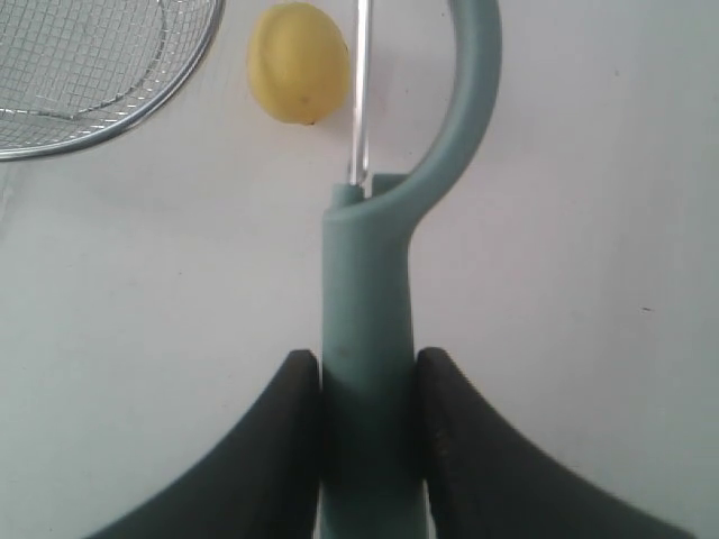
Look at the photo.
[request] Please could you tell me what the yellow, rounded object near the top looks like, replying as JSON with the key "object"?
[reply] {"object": "lemon"}
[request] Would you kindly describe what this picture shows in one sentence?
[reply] A dark two-fingered gripper is at a teal handle with a curved hook and a metal rod, above a pale surface with a yellow lemon and part of a round wire mesh item near the top.
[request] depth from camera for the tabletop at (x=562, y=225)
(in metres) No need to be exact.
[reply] 0.34 m
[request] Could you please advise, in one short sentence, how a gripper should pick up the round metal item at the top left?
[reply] Grip it gently by its rim so the wire mesh doesn't bend.
